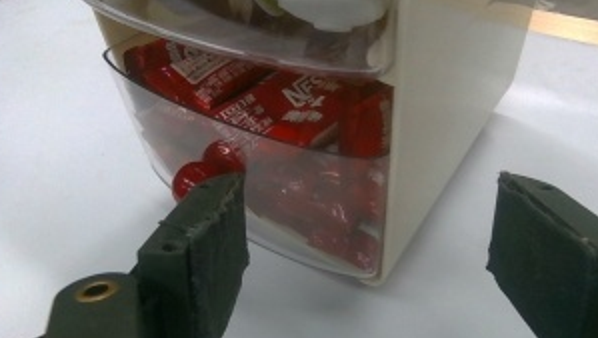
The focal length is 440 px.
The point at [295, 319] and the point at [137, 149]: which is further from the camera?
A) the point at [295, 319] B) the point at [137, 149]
B)
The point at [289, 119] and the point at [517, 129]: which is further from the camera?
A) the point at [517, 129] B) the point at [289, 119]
A)
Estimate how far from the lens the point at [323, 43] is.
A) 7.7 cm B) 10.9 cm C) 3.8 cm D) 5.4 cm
B)
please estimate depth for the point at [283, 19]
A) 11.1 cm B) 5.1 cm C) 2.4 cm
A)
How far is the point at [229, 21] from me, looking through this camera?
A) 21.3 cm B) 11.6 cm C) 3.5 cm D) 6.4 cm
B)
